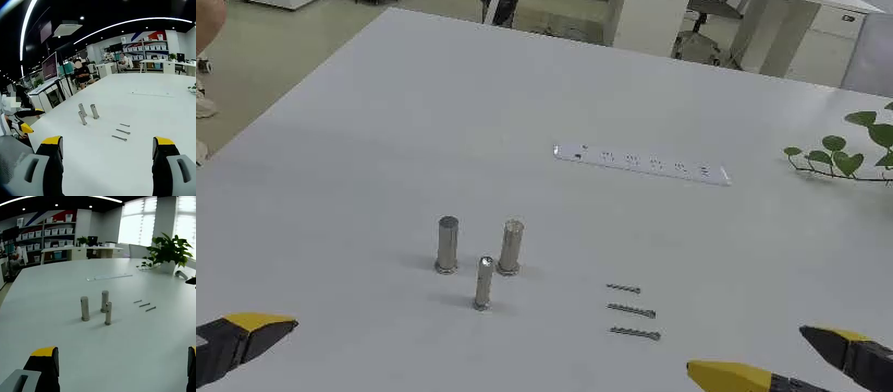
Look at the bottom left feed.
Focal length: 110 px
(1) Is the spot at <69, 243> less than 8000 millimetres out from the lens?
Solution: yes
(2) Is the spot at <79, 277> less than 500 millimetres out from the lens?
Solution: no
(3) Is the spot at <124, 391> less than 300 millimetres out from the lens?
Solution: yes
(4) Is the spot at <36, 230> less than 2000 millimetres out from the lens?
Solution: no
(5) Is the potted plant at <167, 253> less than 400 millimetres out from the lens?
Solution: no
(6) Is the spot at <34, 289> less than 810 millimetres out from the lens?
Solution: yes
